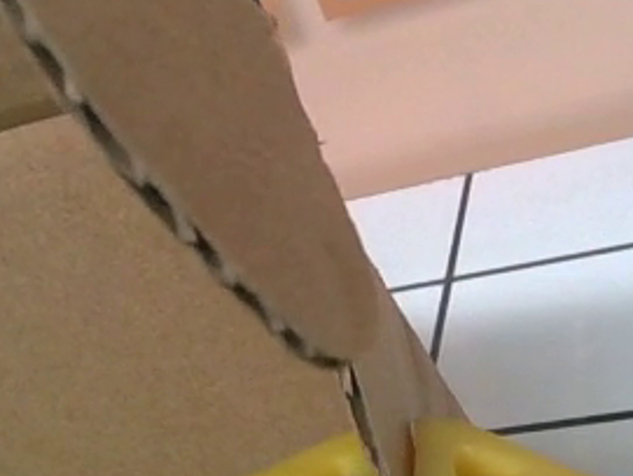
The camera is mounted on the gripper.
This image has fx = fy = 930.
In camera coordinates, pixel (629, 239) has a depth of 0.396 meters.
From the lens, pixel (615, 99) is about 0.473 meters away.
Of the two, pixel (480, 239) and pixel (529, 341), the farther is pixel (480, 239).
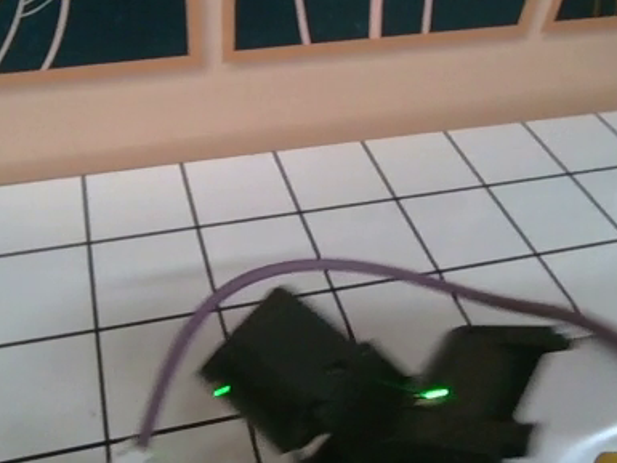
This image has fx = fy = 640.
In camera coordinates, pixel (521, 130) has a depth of 0.747 meters.
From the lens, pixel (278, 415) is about 0.285 meters away.
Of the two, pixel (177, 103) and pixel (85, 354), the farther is pixel (177, 103).
